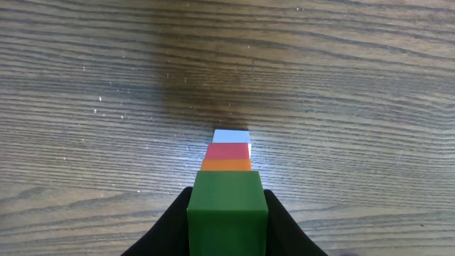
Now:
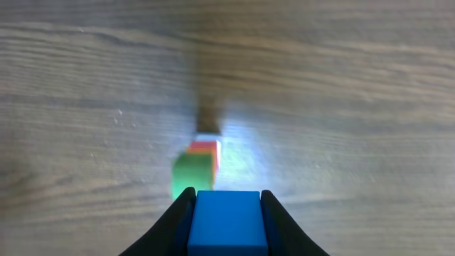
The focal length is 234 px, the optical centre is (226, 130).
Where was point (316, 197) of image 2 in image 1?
[373, 210]
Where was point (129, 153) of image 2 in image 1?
[117, 155]
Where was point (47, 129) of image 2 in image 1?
out of view
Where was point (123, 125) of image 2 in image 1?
[105, 116]
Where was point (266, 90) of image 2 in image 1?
[317, 64]
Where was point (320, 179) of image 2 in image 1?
[382, 188]
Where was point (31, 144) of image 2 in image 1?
out of view
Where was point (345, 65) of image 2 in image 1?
[443, 23]
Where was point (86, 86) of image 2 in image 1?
[44, 58]
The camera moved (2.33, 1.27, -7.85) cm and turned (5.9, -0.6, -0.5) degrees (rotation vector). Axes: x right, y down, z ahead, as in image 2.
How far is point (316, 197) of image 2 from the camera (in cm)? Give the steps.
In image 1: (373, 210)
Lens distortion: small
With the camera's turn undone = (373, 210) rotated by (-5.9, 0.6, 0.5) degrees = (382, 240)
Parallax in x = 382 - 316 = 66 px
Pixels from centre = 382 - 226 = 156 px
Depth = (focal length · move right - pixels from centre · move ahead) / parallax = (234 · 2.33 - 156 · (-7.85)) / 66 = (545.22 - (-1224.6)) / 66 = 1769.82 / 66 = 26.8 cm
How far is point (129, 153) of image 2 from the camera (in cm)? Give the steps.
In image 1: (117, 155)
Lens distortion: small
With the camera's turn undone = (117, 155) rotated by (-5.9, 0.6, 0.5) degrees = (118, 179)
Parallax in y = 179 - 153 = 26 px
Pixels from centre = 179 - 130 = 49 px
Depth = (focal length · move down - pixels from centre · move ahead) / parallax = (234 · 1.27 - 49 · (-7.85)) / 26 = (297.18 - (-384.65)) / 26 = 681.83 / 26 = 26.2 cm
